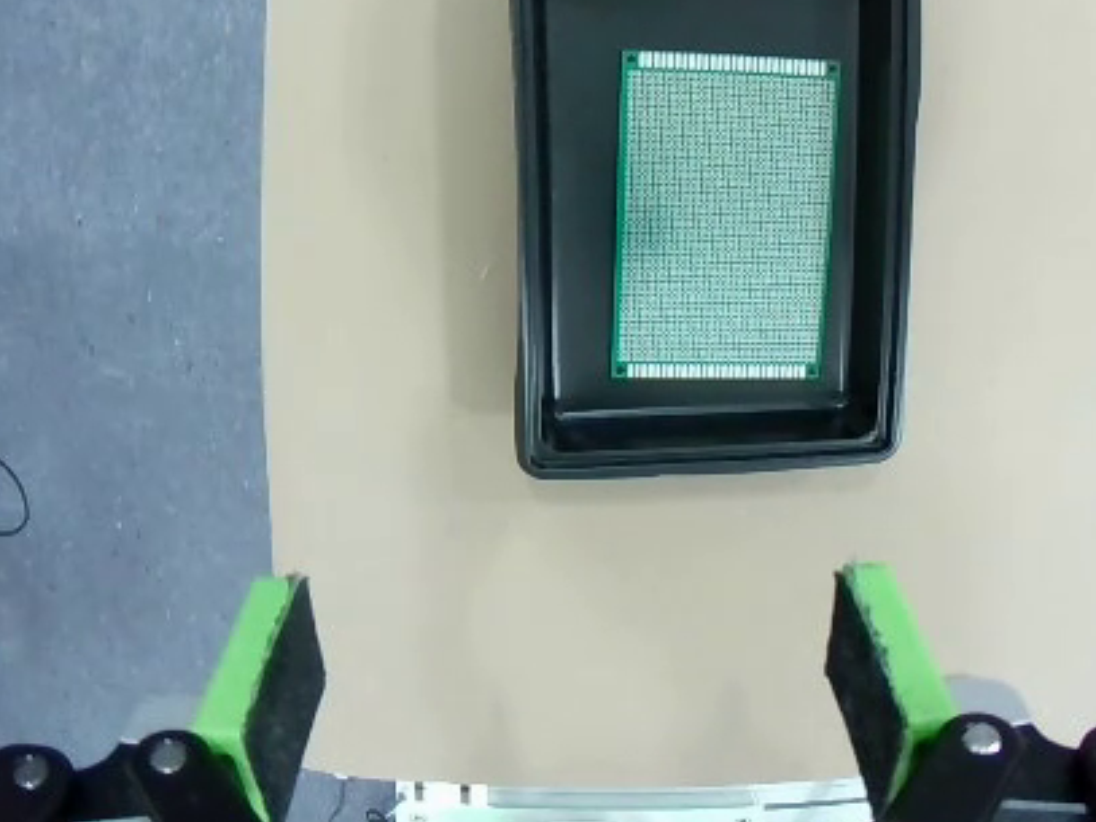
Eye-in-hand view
Q: Picture the camera frozen in place: which way must the green board seen at (725,171) move to reach the horizontal centre of the image?
A: left
Q: Can you confirm whether the green board seen at (725,171) is wider than 20 cm?
A: no
